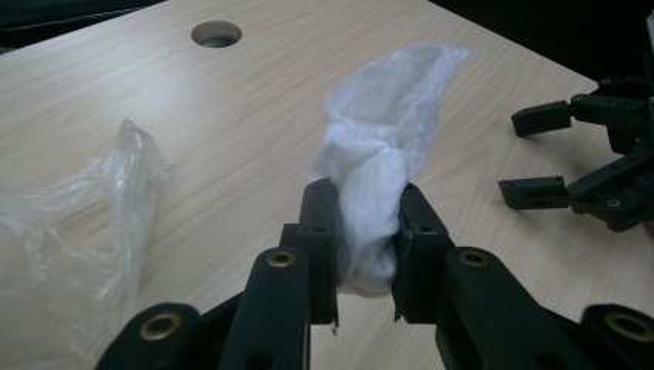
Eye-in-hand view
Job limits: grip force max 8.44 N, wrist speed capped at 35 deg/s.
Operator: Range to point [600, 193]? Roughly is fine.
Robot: 20 centimetres.
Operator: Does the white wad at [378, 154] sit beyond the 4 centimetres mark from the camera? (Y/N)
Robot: Y
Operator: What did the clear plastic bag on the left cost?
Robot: Can't tell from the photo.
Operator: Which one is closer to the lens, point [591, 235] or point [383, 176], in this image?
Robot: Point [383, 176] is the nearer one.
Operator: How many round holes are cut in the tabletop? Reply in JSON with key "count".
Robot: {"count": 1}
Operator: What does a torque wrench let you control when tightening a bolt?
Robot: The tightening torque applied.
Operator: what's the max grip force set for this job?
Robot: The max grip force is set to 8.44 N.
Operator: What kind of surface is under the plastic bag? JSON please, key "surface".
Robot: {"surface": "light wood-grain tabletop"}
